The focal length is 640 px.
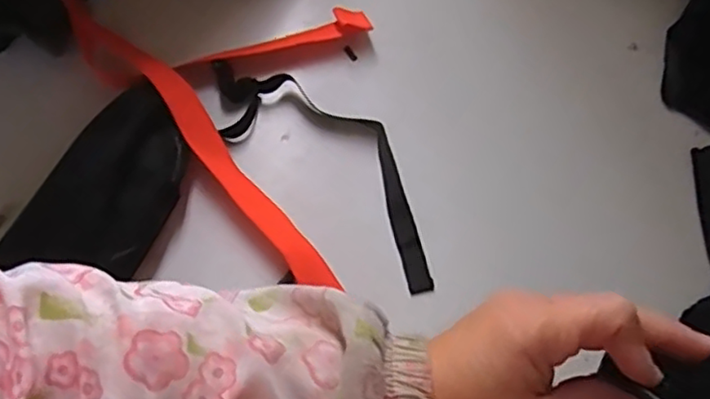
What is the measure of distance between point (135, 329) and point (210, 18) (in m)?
0.492

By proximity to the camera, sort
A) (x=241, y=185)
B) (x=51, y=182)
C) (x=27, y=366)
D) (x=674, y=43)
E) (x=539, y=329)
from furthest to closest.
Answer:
1. (x=674, y=43)
2. (x=241, y=185)
3. (x=51, y=182)
4. (x=539, y=329)
5. (x=27, y=366)

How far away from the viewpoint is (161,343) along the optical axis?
283 mm

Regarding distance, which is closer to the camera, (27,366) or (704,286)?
(27,366)

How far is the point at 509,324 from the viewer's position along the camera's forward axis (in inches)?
11.60

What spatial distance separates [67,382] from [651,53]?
0.674 meters

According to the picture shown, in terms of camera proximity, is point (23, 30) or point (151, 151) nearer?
point (151, 151)

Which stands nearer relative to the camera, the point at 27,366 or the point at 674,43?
the point at 27,366

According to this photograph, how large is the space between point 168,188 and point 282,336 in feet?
1.045

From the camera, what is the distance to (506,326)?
0.294 m

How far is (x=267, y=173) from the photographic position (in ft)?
2.133

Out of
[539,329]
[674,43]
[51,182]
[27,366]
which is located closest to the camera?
[27,366]

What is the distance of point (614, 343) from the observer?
28.6 centimetres

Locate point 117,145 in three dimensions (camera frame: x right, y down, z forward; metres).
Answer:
(-0.207, -0.047, 0.545)

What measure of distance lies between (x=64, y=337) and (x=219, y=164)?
36.4cm

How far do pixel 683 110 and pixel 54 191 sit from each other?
63.3cm

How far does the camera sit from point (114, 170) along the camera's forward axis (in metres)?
0.540

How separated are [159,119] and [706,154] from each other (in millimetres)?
548

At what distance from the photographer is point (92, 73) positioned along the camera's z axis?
63.2cm

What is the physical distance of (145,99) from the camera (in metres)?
0.579

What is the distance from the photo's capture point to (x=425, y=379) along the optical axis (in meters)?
0.304

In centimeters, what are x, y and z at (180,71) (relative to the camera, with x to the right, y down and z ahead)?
(-17.9, -13.1, 64.5)

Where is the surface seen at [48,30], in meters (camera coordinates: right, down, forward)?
(-0.324, -0.178, 0.655)
